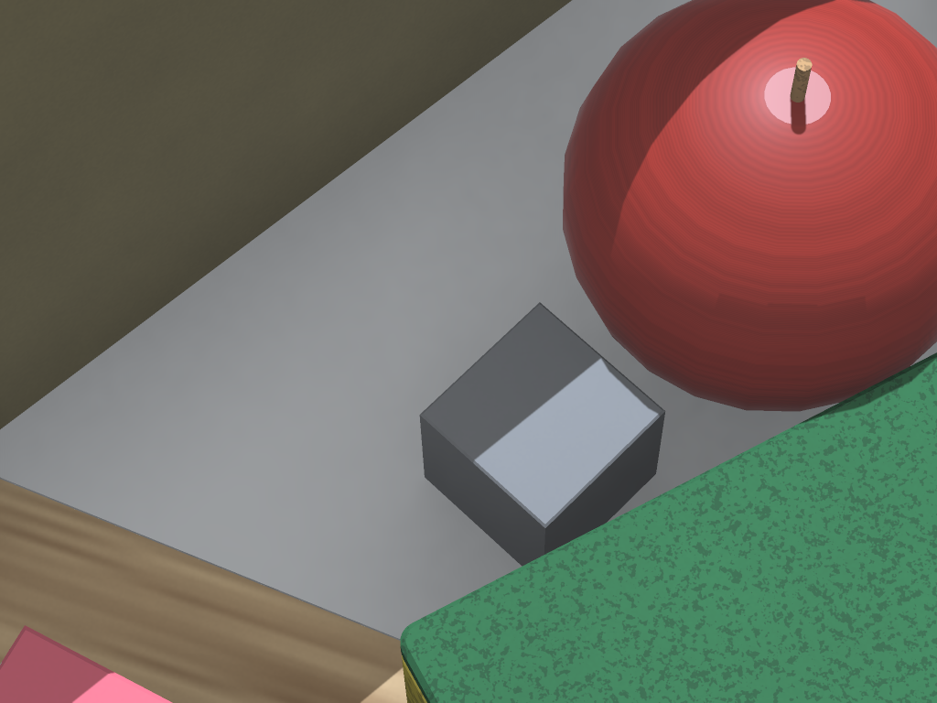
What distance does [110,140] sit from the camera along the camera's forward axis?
0.419m

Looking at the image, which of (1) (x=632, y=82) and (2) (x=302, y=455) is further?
(2) (x=302, y=455)

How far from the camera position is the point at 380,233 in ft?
1.592

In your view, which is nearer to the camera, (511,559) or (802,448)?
(802,448)

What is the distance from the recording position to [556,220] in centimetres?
48.6

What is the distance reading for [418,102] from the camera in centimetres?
49.2

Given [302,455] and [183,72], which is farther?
[302,455]

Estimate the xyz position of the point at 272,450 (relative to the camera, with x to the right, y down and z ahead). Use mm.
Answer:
(-37, 19, 467)

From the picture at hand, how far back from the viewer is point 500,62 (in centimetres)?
50.1

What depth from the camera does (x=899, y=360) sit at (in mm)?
432

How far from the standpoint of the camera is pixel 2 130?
39.3cm

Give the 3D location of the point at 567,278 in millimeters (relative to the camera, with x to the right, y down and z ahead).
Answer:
(19, -14, 481)

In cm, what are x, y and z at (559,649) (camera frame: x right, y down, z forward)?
(1.5, 4.9, 41.1)

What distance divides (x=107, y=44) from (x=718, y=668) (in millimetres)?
142

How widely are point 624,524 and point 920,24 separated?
0.143 m

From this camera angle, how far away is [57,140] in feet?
1.335

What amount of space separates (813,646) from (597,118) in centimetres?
9.8

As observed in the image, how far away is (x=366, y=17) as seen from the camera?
1.478ft

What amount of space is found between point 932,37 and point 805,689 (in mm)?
157

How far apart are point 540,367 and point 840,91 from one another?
72 mm

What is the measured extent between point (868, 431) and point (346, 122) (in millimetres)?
120
